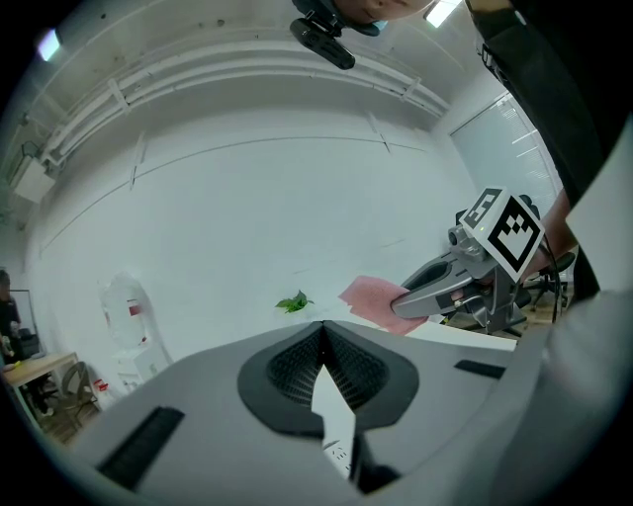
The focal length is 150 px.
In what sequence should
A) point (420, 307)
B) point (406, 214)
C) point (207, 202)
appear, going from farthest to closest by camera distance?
1. point (406, 214)
2. point (207, 202)
3. point (420, 307)

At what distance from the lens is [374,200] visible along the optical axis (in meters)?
1.221

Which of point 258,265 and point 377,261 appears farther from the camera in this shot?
point 377,261

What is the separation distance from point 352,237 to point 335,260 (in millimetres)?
225

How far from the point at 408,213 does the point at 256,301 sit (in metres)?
1.524

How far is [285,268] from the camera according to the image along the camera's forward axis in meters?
0.962

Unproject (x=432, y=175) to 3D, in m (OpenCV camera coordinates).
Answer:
(1.513, -1.009, 1.567)

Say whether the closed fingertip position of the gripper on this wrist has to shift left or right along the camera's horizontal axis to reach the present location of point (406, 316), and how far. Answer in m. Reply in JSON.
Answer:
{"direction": "right", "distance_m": 0.102}

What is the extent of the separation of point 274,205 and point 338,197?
19.58 inches

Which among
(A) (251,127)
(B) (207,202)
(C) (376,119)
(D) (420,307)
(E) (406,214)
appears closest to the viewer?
(D) (420,307)

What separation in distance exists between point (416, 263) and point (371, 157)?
1.125 meters

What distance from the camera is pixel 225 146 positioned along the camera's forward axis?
0.940 m

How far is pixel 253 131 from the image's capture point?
1016mm

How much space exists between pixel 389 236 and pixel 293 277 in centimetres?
86.7

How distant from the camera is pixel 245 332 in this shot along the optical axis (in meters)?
0.839

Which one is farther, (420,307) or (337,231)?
(337,231)

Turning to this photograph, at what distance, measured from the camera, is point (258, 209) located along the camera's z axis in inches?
37.83

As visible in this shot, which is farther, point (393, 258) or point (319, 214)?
point (393, 258)

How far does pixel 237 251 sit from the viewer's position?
2.934ft

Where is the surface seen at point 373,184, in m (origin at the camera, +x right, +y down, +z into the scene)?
(0.499, -0.611, 1.245)

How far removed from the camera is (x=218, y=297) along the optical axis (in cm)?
82.5

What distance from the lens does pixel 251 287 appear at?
2.922ft

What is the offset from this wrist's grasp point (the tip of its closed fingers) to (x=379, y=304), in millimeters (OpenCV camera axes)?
(74, 19, 77)

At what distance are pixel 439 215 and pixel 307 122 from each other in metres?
1.786

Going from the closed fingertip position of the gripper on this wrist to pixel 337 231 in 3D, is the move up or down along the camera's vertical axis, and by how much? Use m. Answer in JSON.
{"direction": "up", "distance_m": 0.199}

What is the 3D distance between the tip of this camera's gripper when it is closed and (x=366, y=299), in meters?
0.102

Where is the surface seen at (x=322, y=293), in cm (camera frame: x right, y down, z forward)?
(3.1, 28.8, 100.6)
